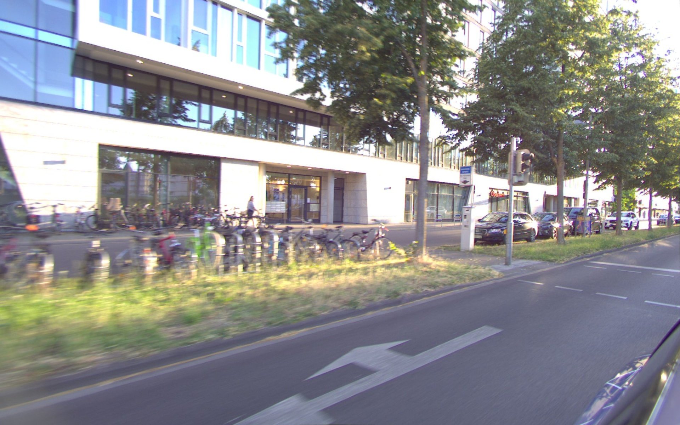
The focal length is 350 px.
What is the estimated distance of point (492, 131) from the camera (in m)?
15.1

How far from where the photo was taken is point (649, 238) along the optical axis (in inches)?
748

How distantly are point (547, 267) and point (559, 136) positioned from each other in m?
8.73

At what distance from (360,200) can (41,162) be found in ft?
60.0

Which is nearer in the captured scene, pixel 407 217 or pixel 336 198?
pixel 336 198

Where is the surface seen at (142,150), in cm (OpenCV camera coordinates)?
(-912, -263, 1659)

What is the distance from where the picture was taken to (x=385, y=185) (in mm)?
26696

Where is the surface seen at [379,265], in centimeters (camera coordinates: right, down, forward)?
(102, 128, 826)

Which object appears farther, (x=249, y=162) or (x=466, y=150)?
(x=249, y=162)

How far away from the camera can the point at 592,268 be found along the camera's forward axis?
9.43 meters

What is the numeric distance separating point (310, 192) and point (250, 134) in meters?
7.35

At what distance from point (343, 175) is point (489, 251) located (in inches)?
618

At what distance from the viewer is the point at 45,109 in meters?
13.9

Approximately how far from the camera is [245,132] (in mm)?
21188

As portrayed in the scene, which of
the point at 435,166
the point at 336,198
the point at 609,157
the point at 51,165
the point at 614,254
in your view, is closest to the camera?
the point at 614,254

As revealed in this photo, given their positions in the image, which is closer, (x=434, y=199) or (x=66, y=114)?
(x=66, y=114)

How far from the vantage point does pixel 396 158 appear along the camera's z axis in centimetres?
2775

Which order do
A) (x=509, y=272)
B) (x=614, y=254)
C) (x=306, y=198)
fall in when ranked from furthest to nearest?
(x=306, y=198), (x=614, y=254), (x=509, y=272)

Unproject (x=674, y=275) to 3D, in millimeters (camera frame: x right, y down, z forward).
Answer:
(8272, 1560, 8571)

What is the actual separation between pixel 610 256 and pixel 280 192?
2311 centimetres

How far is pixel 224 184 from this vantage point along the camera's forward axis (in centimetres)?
1894

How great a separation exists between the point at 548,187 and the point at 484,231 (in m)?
39.2

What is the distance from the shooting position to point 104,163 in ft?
51.3
